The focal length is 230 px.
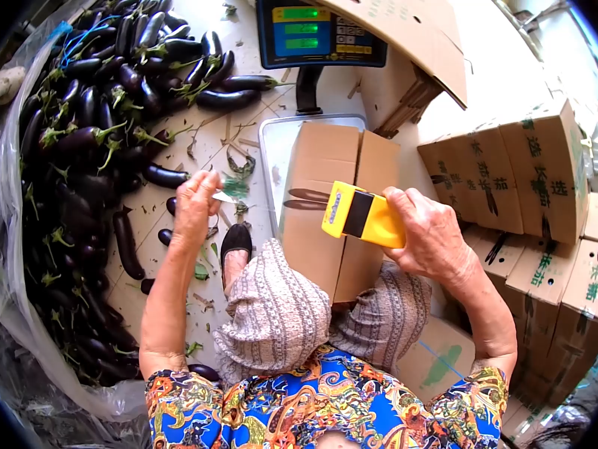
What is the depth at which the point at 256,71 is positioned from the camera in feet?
1.96

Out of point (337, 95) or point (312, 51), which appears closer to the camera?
point (312, 51)

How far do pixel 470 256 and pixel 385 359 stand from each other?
0.23 meters

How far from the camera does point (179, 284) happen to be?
0.31 meters

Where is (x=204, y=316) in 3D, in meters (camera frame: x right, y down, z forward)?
(-0.315, 0.306, 0.673)

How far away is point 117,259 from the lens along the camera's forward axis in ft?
1.99

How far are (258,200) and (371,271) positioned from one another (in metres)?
0.39

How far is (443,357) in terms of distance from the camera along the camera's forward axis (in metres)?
0.60

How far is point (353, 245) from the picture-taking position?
35.4 centimetres

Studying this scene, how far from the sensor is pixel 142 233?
2.007 feet

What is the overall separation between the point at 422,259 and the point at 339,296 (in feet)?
0.53

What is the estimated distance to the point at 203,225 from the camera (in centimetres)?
33.5

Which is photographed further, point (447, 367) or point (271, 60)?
point (447, 367)

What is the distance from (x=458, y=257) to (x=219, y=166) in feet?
1.97

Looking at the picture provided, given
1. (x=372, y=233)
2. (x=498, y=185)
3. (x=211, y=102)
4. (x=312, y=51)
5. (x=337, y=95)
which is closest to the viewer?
(x=372, y=233)

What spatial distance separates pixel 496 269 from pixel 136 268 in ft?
3.48

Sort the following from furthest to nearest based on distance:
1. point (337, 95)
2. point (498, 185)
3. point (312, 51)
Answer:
point (337, 95) → point (498, 185) → point (312, 51)

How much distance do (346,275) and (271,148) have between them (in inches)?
14.18

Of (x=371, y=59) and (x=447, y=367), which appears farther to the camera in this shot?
(x=447, y=367)

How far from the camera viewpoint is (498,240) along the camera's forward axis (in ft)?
1.67

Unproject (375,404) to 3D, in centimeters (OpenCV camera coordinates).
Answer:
(10.0, 23.6, 21.8)

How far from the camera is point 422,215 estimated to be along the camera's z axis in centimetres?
23.2

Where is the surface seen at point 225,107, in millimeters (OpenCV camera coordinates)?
(-208, -331, 567)
